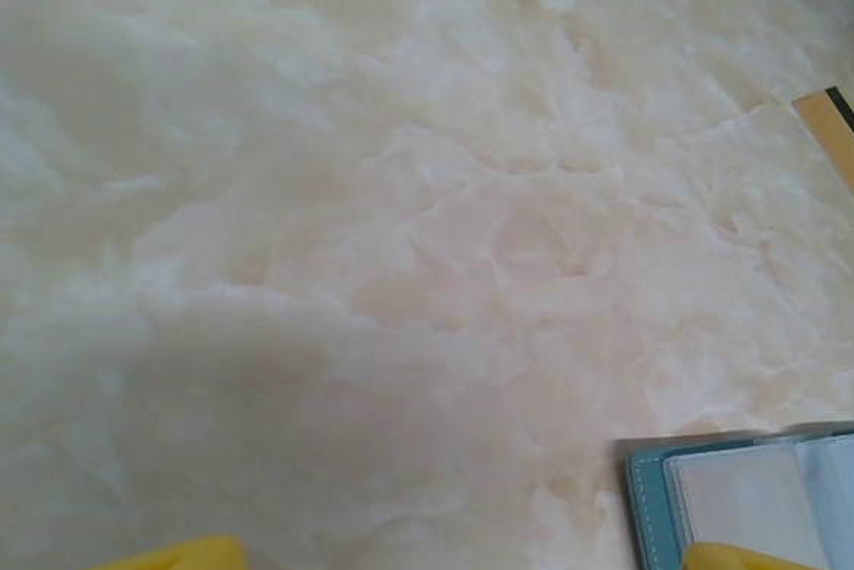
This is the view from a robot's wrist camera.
Is the card holder at [795, 499] found on the right side of the jaws from the camera's view? (yes/no)
=> yes
Is the card holder at [795, 499] beyond where the jaws end up after a 20 centimetres advance along their pointing direction? (yes/no)
=> no
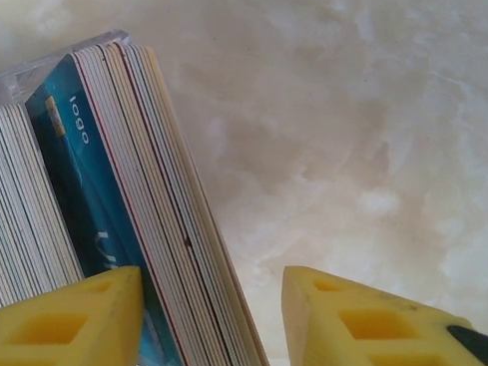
Is the thin plastic credit cards at [158, 212] found on the right side of the jaws from the camera's view? (yes/no)
=> no
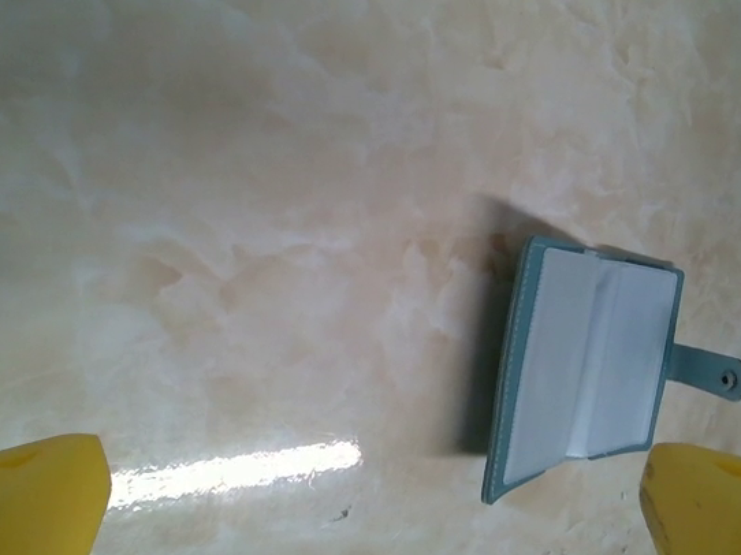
Is the card holder at [585, 368] found on the right side of the jaws from the camera's view? (yes/no)
=> yes
